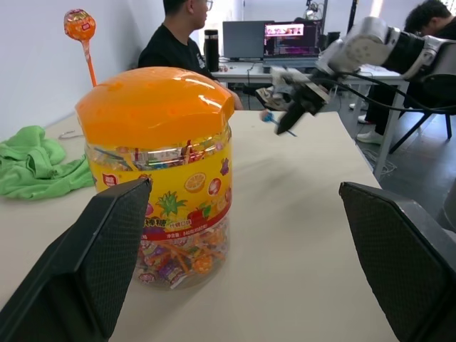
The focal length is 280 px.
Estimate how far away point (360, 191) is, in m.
0.090
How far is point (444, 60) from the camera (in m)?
0.382
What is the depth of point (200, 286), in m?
0.292
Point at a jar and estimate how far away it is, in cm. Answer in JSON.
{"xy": [159, 164], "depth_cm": 21.5}
